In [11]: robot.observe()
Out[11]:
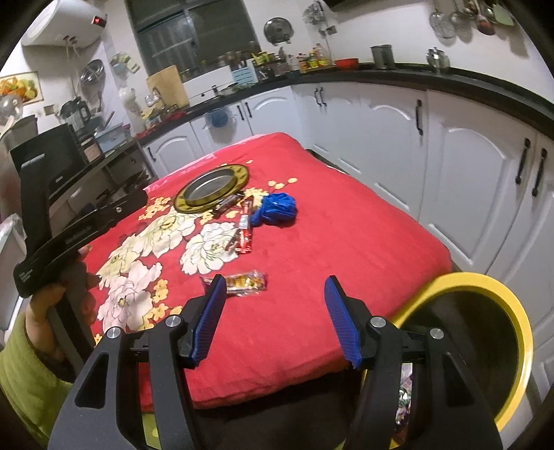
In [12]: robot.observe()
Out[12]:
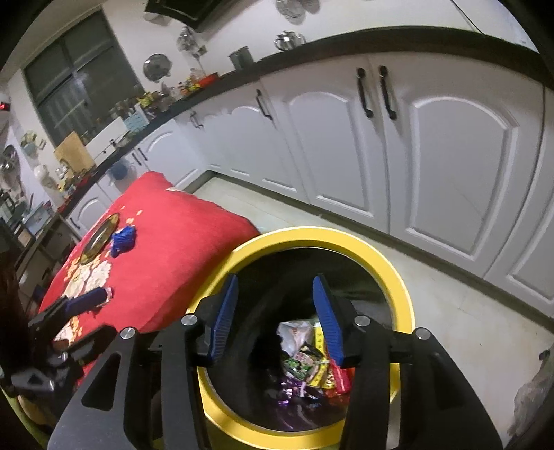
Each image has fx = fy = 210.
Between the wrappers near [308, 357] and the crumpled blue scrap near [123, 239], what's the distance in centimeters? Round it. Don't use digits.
Forty-one centimetres.
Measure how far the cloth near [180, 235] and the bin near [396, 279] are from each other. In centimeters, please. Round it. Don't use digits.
Twenty-nine centimetres.
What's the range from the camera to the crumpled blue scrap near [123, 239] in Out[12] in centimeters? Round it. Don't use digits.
Thirty-four centimetres.
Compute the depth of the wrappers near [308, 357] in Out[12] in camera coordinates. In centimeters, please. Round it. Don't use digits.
Thirty-three centimetres.
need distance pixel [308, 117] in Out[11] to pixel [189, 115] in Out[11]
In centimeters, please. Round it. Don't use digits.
Eighty-nine centimetres.
